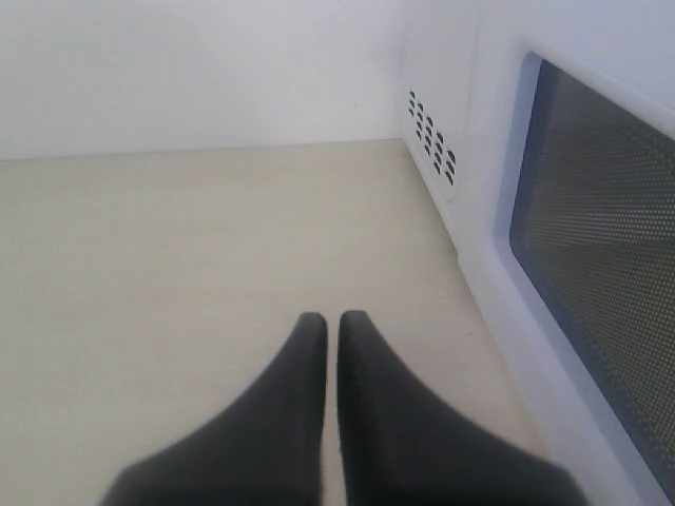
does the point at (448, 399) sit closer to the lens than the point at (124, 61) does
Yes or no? Yes
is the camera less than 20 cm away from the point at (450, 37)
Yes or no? No
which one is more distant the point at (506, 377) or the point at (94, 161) Farther: the point at (94, 161)
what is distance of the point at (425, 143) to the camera The point at (425, 143) sits about 50.4 cm away.
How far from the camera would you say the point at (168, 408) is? 33.2 cm or so.
